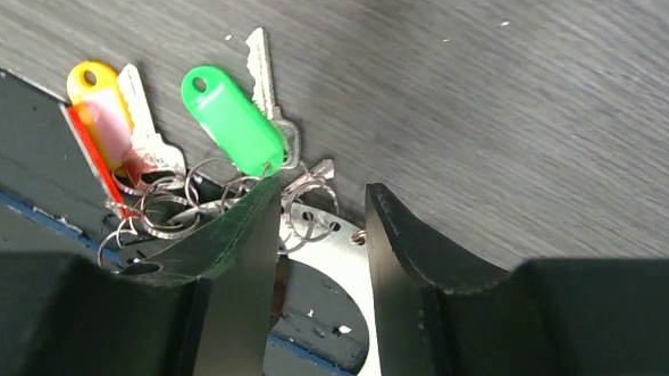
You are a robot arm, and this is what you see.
Q1. How far away along the pointing direction is the silver key at 258,59 from the gripper fingertips in mm? Number only.
A1. 40

Q2. Should you shift left or right to be lined up with the silver key at 258,59?
A2. left

Q3. The green tag: how far in front of the fingers, along the direction the hand points in mm? Number only.
A3. 33

